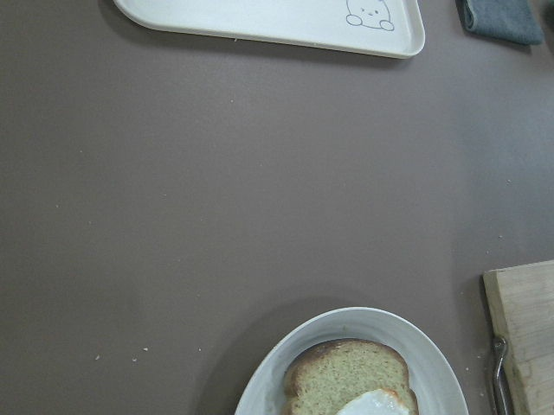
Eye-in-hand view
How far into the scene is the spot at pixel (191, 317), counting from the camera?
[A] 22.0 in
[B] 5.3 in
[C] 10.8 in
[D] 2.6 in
C
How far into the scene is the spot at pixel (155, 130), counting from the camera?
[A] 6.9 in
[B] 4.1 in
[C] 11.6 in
C
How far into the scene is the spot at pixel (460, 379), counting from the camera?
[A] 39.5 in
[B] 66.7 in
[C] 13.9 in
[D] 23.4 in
C
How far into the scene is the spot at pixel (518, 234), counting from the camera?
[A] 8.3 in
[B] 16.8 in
B
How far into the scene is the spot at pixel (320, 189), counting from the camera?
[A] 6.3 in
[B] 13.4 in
B
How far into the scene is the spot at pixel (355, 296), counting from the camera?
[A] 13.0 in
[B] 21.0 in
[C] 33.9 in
A
